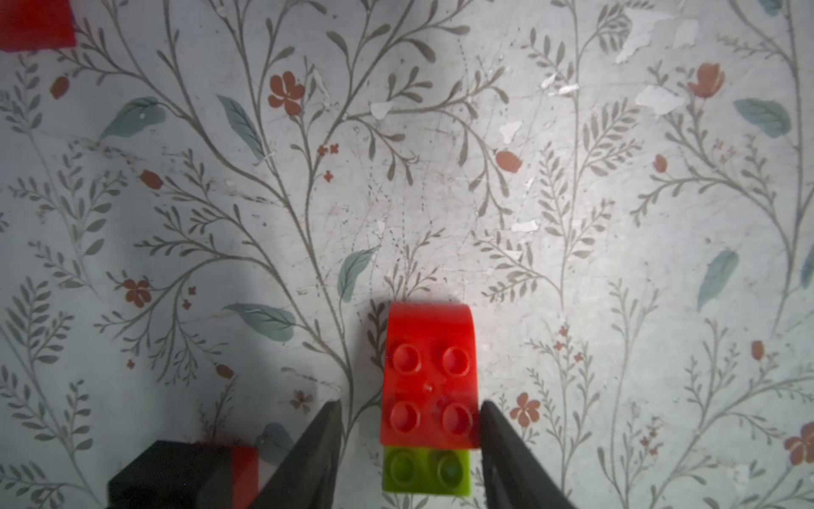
From the current fingertip position, the lime green brick @ 425,469 is reached by moving 0.2 inches right, 0.5 inches down and 0.3 inches back.
Looking through the wrist camera, the vertical separation between the gripper's forward line and the red lego brick @ 429,375 is 0.4 inches up.
Along where the gripper points, the separation between its tips and the red lego brick @ 429,375 is 0.2 inches.
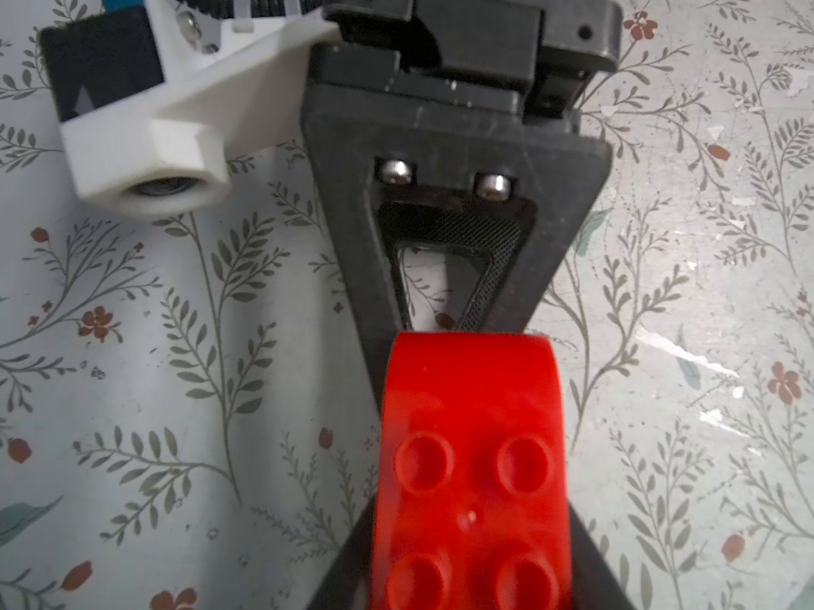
From the current fingertip position, the top red brick @ 469,486 is reached by moving 0.0 inches right, 1.0 inches up and 0.6 inches back.
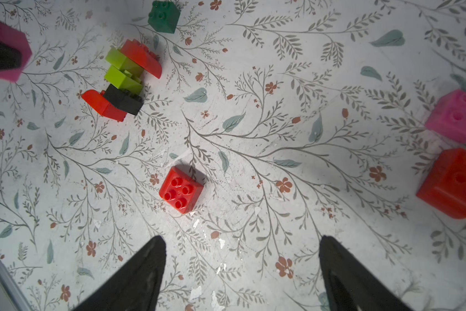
From the current fingertip position, the pink brick @ 461,115 is reached by moving 7.1 inches right, 1.4 inches up and 3.5 inches forward.
